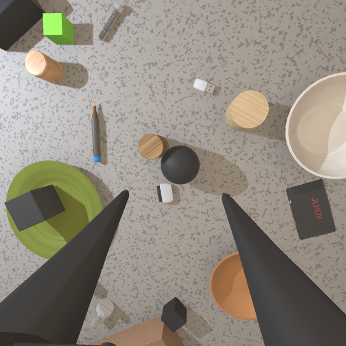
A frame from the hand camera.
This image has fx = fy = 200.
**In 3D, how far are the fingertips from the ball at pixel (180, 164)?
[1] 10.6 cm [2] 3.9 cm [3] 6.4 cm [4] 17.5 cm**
[1]

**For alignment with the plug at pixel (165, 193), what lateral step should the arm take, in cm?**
left 1.8 cm

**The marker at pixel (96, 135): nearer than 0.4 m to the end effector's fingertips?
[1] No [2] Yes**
[2]

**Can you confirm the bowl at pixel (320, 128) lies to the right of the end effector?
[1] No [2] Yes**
[2]

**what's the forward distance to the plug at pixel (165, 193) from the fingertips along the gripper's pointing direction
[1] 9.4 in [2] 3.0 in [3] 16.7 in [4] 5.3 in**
[4]

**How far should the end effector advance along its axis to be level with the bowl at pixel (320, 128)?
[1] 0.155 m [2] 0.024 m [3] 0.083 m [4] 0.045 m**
[1]

